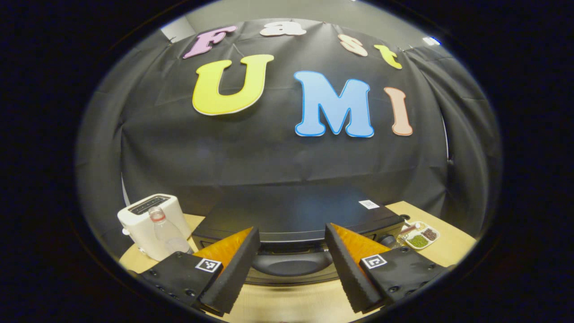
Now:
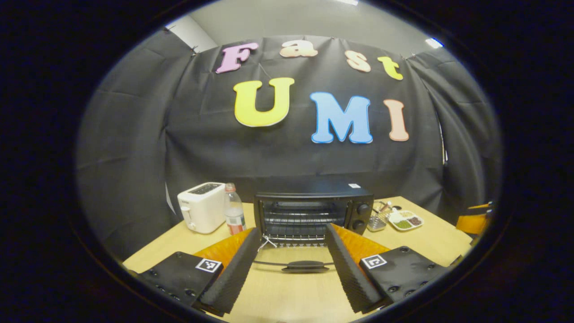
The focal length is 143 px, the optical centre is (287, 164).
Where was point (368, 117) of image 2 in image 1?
[368, 104]
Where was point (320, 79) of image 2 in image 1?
[308, 58]
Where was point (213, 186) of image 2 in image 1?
[162, 200]
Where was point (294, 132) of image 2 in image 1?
[272, 123]
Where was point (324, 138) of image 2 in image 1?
[313, 130]
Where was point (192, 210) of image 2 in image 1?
[133, 235]
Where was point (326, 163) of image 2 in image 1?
[316, 165]
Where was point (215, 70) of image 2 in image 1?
[183, 56]
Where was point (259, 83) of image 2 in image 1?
[228, 62]
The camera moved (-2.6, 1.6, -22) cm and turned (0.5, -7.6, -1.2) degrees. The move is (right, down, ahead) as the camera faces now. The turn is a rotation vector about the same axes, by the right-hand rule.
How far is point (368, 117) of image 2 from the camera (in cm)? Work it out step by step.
In image 1: (368, 104)
Lens distortion: too large to triangulate
Depth ≈ 70.7 cm
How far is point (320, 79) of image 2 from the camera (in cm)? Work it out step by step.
In image 1: (308, 58)
Lens distortion: too large to triangulate
Depth ≈ 69.9 cm
